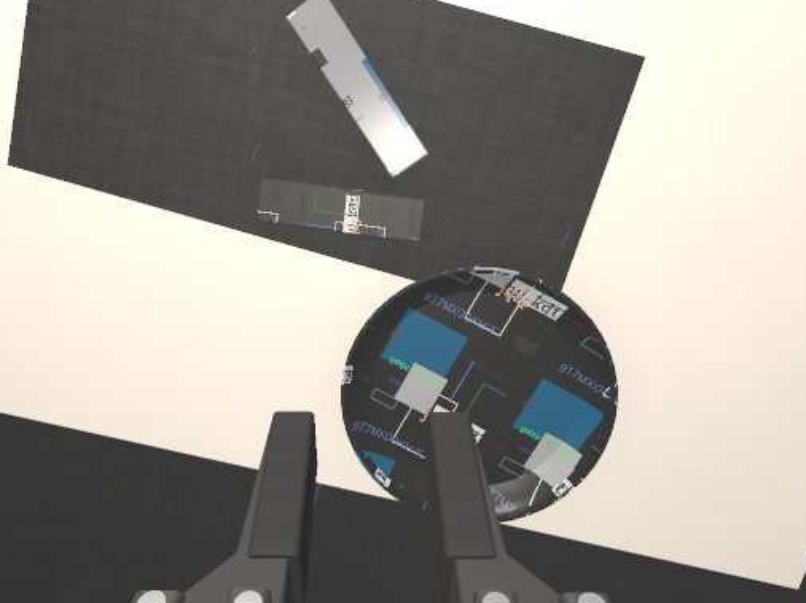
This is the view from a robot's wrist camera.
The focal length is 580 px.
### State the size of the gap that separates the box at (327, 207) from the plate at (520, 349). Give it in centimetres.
3

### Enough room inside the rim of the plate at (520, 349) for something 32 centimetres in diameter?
No

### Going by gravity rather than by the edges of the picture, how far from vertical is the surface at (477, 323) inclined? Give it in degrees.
90

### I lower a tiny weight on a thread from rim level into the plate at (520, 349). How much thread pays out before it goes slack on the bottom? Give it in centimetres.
2

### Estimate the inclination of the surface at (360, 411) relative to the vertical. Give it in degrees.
55

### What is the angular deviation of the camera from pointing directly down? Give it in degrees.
13

